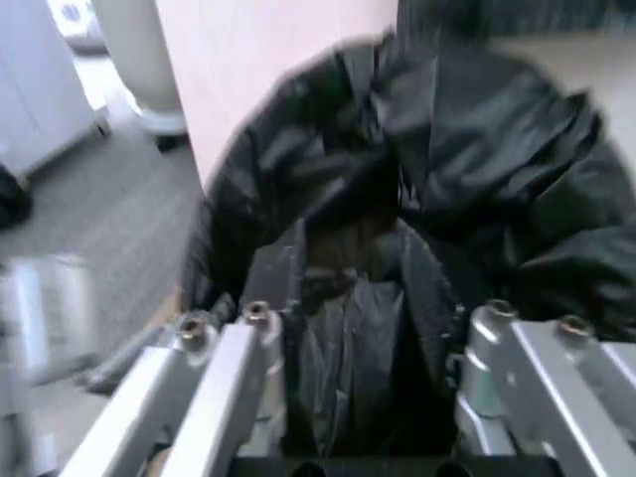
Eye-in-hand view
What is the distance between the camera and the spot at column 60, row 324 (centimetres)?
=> The spot at column 60, row 324 sits about 14.3 cm away.
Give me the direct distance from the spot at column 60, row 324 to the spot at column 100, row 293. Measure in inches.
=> It's about 27.1 in.
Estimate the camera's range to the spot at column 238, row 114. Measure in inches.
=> The depth is 23.4 in.
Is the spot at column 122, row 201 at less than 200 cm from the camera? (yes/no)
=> yes
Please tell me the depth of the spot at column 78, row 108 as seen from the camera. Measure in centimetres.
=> Depth: 101.0 cm.
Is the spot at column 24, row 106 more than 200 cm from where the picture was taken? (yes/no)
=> no
